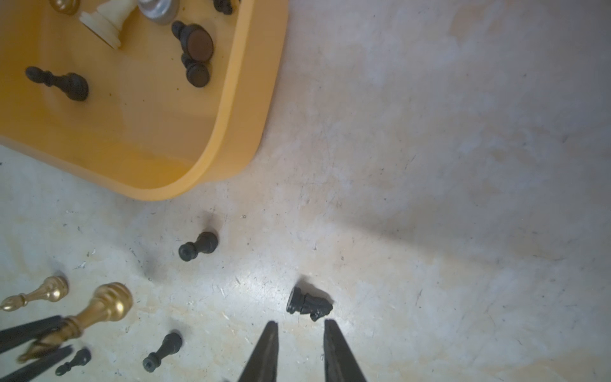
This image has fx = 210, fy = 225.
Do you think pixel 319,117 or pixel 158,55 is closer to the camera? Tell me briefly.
The closer one is pixel 319,117.
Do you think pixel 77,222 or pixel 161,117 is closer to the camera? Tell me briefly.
The closer one is pixel 161,117.
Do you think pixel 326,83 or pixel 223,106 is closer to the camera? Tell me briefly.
The closer one is pixel 223,106.
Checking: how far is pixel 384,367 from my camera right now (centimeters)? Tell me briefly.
15.3 cm.
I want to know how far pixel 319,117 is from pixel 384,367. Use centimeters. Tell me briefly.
I get 17.1 cm.
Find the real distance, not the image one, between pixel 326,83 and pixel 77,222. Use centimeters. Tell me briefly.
About 26.7 cm.
